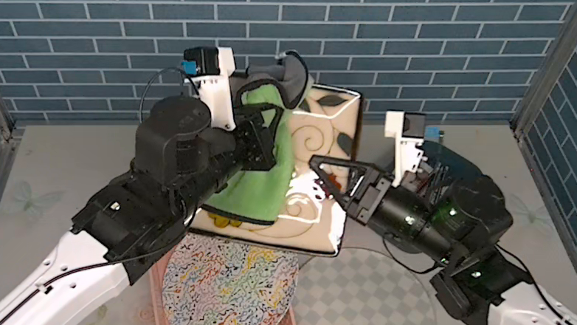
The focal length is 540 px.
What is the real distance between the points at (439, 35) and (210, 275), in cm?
65.4
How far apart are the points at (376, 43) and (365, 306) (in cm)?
52.2
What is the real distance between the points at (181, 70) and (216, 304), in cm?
48.2
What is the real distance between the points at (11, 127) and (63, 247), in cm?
87.7
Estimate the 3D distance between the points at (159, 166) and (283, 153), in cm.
20.8
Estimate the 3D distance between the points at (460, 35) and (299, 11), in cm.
33.0
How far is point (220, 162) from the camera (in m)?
0.568
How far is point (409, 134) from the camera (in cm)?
64.2
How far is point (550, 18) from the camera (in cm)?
106.9
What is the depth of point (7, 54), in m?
1.120
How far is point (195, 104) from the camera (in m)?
0.507
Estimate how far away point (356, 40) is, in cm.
109.8
